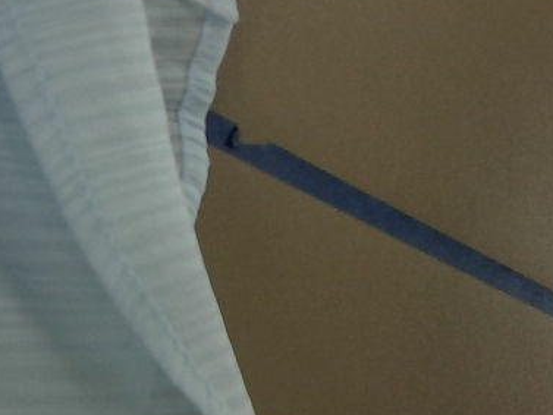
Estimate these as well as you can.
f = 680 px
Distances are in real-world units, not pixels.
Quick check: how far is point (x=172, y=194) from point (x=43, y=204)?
roughly 3.3 cm
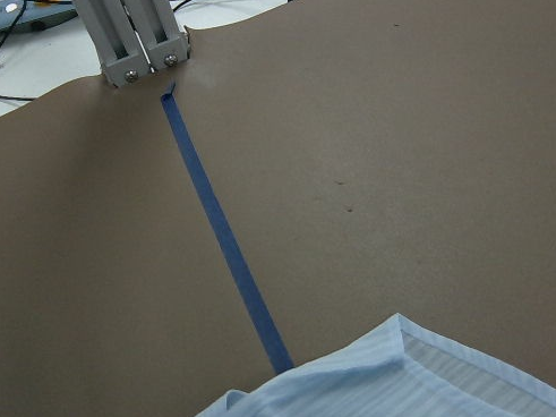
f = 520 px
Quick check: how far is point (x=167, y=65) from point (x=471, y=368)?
roughly 30.0 cm
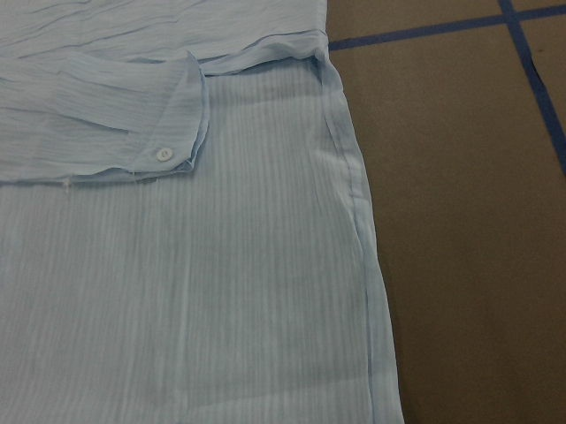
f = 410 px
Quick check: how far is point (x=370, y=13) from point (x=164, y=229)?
roughly 25.1 cm
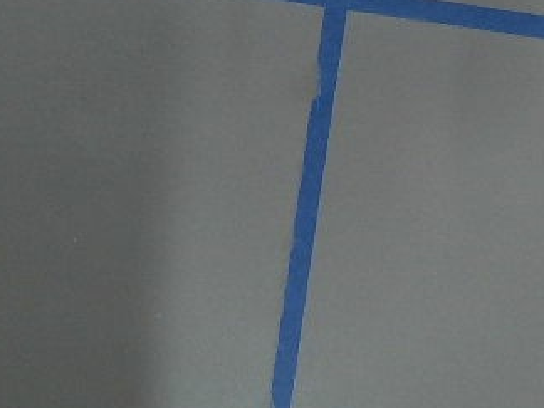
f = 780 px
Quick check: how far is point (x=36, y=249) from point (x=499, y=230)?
roughly 20.6 cm
